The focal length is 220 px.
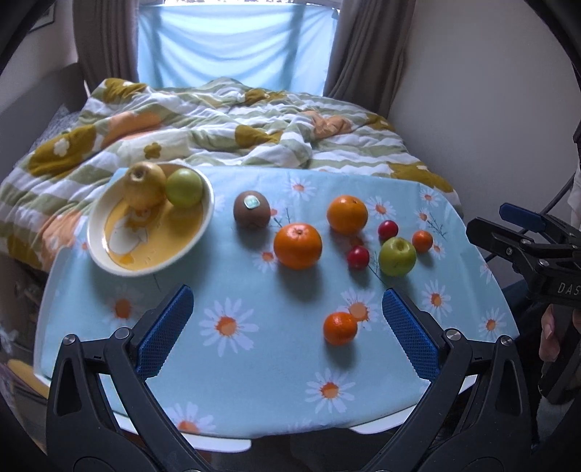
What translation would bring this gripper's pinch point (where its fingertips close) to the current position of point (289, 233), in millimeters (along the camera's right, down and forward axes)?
(1, -22, 123)

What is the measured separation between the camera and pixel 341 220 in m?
0.291

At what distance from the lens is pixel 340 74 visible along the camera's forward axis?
3.858 ft

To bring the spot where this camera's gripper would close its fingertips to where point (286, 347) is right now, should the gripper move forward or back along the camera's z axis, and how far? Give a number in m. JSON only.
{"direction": "forward", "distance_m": 0.079}

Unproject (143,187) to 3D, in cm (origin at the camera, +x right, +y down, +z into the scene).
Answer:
(-19.4, -4.6, 25.1)

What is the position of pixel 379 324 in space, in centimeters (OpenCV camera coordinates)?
(11.0, 12.4, 23.6)

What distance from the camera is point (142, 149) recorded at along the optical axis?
610mm

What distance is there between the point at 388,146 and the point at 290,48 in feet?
3.114

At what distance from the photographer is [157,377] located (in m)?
0.160

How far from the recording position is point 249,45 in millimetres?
1078

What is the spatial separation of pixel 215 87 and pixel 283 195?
1.024 meters

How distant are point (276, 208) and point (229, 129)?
1.694ft

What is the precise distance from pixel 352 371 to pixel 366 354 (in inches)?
1.05

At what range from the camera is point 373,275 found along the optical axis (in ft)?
0.919

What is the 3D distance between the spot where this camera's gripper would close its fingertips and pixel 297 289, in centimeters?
13.3

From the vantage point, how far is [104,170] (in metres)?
0.547

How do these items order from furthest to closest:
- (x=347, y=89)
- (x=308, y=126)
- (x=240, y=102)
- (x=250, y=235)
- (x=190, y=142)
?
1. (x=347, y=89)
2. (x=240, y=102)
3. (x=308, y=126)
4. (x=190, y=142)
5. (x=250, y=235)

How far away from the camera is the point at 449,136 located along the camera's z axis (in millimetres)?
779

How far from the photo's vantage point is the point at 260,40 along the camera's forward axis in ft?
3.489

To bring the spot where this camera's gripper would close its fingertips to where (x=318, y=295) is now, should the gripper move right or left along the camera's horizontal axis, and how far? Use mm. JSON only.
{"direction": "right", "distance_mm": 35}

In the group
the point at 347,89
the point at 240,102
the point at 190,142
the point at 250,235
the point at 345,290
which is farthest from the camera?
the point at 347,89

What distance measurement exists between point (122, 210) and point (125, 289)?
0.429 ft

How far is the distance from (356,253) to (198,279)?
19.6 cm

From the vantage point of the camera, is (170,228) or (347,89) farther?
(347,89)

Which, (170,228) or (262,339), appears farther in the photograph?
(170,228)

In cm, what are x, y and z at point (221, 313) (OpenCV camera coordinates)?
(-7.4, 10.0, 22.3)

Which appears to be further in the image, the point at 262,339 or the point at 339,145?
the point at 339,145
